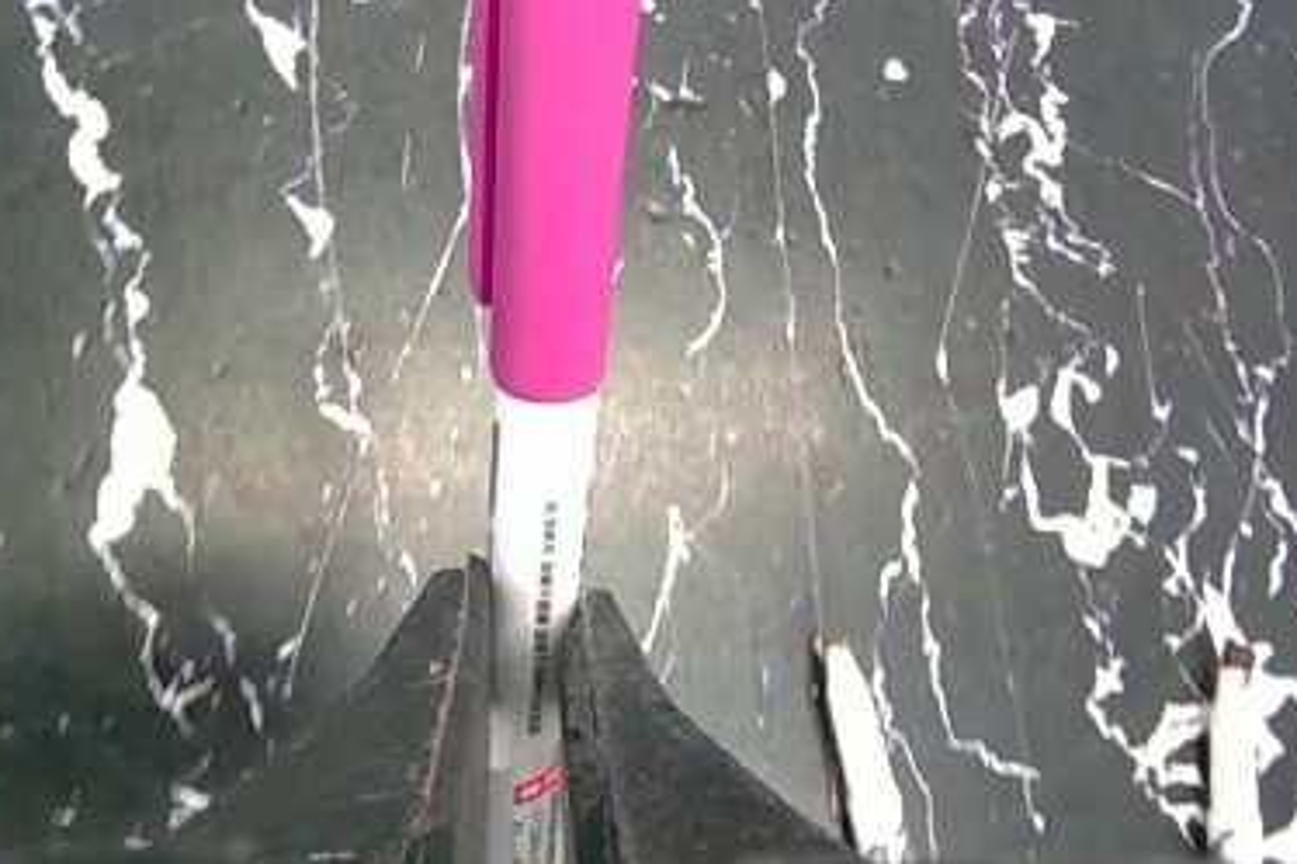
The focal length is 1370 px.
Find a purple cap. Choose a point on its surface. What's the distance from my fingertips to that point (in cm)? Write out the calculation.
Where the fingertips would meet: at (527, 615), depth: about 14.9 cm
Purple cap: at (556, 8), depth: about 9.7 cm
Forward = object depth - fingertip depth = 9.7 - 14.9 = -5.2 cm
Right of the fingertips: about 0.3 cm
Down from the fingertips: about -5.0 cm
Straight-line distance = sqrt(forward^2 + right^2 + down^2) = sqrt((-5.2)^2 + 0.3^2 + (-5.0)^2) = 7.2 cm
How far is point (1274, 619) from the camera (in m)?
0.288
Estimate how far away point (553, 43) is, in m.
0.099
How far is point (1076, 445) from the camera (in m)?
0.281
